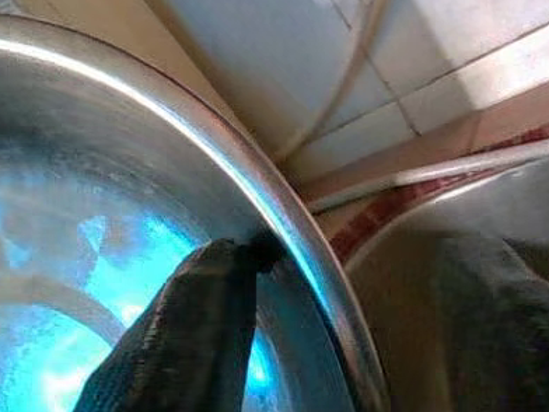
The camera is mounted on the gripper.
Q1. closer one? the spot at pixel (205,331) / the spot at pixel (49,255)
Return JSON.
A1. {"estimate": "spot at pixel (205,331)"}

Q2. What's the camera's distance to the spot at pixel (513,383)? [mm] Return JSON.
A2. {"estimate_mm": 63}

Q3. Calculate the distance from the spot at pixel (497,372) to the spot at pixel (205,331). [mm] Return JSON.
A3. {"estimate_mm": 36}

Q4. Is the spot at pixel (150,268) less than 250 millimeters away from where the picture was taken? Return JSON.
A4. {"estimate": true}

